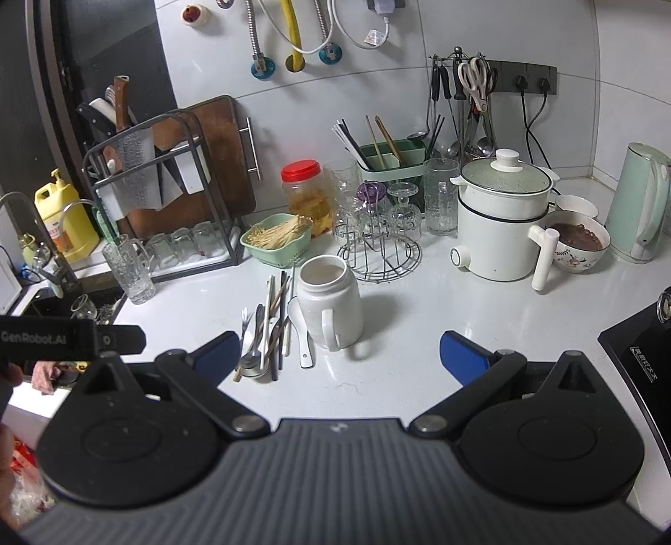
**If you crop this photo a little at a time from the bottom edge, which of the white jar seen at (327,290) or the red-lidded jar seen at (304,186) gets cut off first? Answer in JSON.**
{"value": "the white jar"}

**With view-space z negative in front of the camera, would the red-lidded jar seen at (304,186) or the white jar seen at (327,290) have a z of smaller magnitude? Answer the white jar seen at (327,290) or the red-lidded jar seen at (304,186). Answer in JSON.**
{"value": "the white jar"}

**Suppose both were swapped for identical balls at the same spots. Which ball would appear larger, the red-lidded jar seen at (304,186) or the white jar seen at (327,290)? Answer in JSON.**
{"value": "the white jar"}

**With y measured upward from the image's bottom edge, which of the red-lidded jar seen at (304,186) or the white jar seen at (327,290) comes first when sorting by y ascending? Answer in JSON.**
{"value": "the white jar"}

